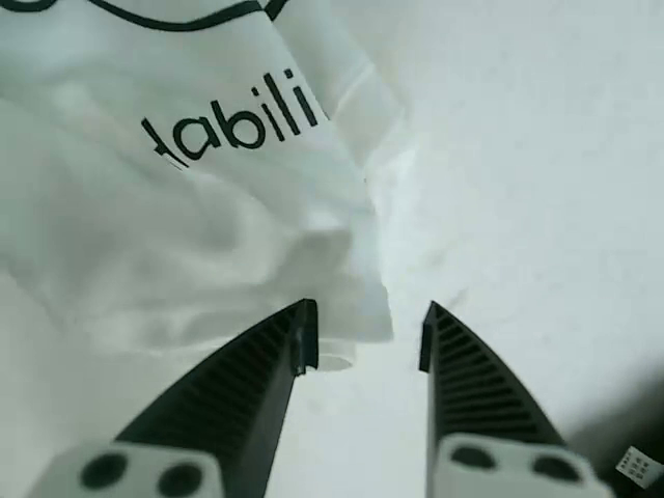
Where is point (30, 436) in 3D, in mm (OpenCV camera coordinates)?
(-151, 91, 226)

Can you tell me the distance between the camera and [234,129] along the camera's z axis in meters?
0.161

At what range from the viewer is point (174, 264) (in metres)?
0.178

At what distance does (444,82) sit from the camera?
158mm

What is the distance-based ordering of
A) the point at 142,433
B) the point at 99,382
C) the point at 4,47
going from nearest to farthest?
the point at 142,433
the point at 4,47
the point at 99,382

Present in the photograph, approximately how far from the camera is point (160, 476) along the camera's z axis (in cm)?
7.1

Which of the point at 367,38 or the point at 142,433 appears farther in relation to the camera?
the point at 367,38

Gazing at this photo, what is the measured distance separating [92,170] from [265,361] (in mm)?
104

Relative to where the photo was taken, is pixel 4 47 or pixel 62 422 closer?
pixel 4 47

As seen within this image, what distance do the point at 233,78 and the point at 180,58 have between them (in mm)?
18

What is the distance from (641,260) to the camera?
185 mm

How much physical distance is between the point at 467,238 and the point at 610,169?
0.183 feet

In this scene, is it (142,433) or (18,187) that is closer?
(142,433)

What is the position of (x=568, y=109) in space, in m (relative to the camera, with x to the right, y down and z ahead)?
(0.078, -0.048, 0.162)

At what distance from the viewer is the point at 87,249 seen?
17.6cm

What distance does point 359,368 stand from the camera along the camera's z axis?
206 mm

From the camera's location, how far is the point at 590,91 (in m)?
0.159

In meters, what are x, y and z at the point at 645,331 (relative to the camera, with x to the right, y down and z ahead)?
(0.128, 0.035, 0.198)

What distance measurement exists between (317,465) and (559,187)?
0.552ft

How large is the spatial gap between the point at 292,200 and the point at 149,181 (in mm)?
51

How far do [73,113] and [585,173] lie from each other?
7.08 inches

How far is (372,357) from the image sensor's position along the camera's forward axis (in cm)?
20.4

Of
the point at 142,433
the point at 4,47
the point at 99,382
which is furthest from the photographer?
the point at 99,382
